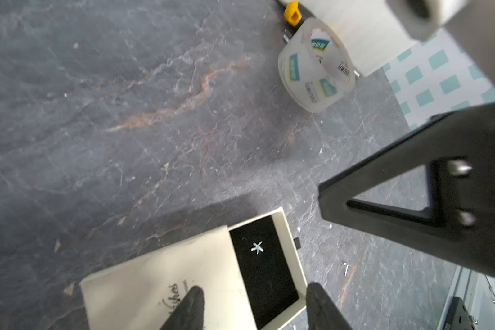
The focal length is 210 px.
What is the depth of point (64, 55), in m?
0.149
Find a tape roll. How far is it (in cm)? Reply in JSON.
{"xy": [317, 74], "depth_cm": 25.5}
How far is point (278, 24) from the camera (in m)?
0.313
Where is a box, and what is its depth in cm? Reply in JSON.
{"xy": [149, 289], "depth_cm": 11.0}
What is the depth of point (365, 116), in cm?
39.0
